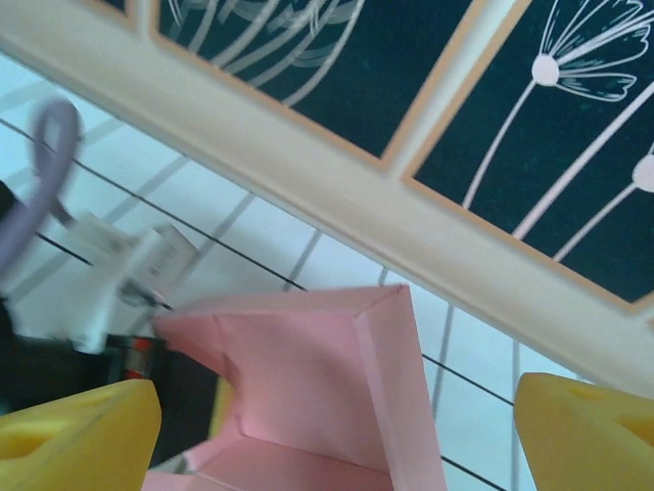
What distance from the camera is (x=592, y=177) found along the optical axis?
0.41m

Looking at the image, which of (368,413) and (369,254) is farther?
(369,254)

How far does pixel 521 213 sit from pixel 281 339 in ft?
1.15

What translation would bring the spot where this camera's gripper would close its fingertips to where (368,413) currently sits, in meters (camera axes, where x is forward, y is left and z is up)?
(0.132, -0.021, -0.057)

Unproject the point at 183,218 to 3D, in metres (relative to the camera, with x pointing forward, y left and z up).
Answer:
(0.464, 0.165, 0.036)

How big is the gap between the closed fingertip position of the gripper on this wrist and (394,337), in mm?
74

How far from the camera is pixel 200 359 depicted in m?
0.27

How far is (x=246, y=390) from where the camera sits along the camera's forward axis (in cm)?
26.1

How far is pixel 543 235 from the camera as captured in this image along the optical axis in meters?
0.47

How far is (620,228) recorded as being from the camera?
0.43 meters

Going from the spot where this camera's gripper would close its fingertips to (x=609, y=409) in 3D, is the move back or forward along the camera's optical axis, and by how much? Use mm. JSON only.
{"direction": "back", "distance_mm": 22}

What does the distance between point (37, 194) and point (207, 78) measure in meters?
0.40

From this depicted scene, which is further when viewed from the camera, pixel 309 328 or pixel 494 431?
pixel 494 431

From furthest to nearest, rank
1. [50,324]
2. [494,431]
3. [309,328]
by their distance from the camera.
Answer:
[494,431]
[50,324]
[309,328]

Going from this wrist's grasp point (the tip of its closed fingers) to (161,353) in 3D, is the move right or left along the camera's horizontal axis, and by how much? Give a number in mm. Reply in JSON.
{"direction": "left", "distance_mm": 85}

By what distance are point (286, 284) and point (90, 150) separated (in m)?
0.28

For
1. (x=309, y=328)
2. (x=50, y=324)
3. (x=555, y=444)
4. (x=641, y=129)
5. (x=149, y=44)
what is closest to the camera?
(x=555, y=444)

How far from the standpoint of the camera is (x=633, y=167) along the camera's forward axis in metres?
0.39

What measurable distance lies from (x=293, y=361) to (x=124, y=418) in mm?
157

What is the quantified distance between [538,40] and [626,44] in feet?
0.22

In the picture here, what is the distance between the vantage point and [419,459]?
173mm

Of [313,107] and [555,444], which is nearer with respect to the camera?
[555,444]

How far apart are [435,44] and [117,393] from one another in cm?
40.4

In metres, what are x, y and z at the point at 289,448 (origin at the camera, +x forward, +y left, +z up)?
(0.261, 0.024, -0.129)

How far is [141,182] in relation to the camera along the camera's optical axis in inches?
18.68

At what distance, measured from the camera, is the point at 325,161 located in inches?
19.87

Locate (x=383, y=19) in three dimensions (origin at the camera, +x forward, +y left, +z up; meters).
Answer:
(0.386, -0.055, 0.221)
